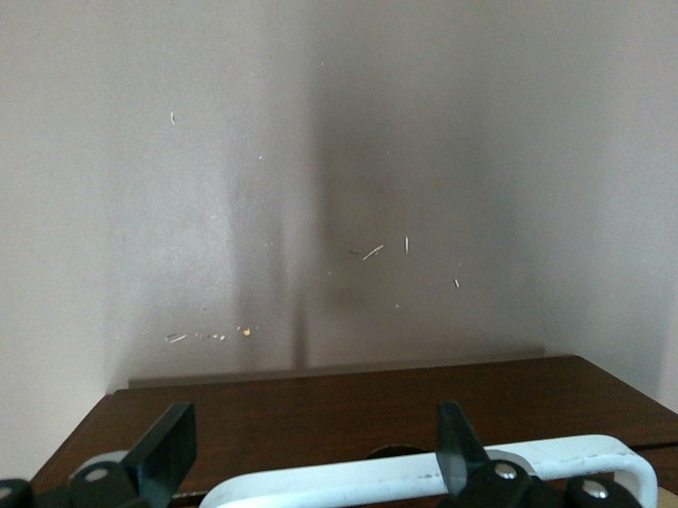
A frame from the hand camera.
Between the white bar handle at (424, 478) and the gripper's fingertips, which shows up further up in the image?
The gripper's fingertips.

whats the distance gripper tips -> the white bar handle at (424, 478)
48 millimetres.

